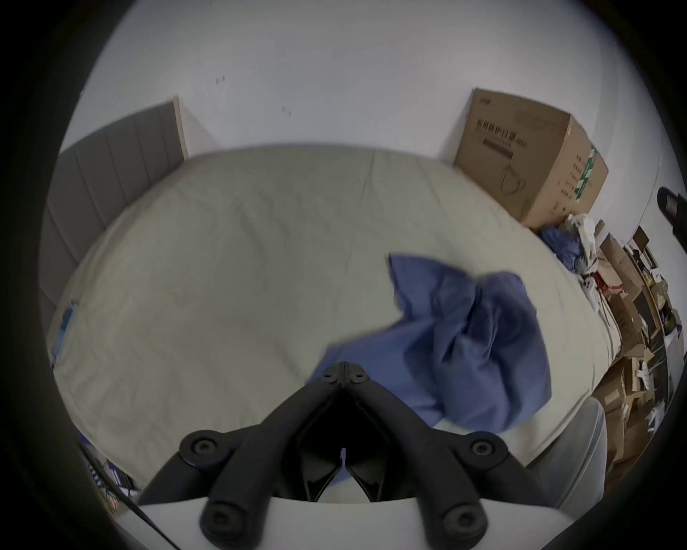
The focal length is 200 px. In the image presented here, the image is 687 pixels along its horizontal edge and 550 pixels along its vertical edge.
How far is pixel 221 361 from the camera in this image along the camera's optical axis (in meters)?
0.19

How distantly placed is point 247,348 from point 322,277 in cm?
14.3

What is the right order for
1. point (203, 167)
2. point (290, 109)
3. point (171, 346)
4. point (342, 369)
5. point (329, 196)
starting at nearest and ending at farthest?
point (342, 369) → point (171, 346) → point (329, 196) → point (203, 167) → point (290, 109)

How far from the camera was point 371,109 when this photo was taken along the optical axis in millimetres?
748

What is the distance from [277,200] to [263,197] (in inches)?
1.66

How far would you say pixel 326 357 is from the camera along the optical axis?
21.4cm

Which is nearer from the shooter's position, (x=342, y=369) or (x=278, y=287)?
(x=342, y=369)

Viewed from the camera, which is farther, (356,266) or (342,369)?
(356,266)

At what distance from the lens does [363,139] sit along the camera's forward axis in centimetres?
86.7

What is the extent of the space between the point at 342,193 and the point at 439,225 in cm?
24.5

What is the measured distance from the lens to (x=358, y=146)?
85.1 cm

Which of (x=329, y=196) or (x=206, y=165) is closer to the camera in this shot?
(x=329, y=196)

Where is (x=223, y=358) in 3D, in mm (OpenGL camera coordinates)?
(-141, -96, -197)

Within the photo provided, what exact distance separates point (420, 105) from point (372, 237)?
90.5 centimetres

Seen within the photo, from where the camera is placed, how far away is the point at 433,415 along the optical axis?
6.82 inches

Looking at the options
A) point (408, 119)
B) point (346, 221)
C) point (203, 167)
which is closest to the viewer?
point (346, 221)

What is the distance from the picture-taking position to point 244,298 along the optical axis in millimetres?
254

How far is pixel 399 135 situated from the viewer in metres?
0.85

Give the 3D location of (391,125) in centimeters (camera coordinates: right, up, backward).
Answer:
(23.4, 74.5, -81.1)

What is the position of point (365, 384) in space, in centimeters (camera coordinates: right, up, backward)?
(0.9, -4.8, -8.2)

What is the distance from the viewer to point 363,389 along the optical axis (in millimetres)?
78

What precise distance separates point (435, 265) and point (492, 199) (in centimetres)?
62.4

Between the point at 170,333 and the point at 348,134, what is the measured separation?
1037 millimetres
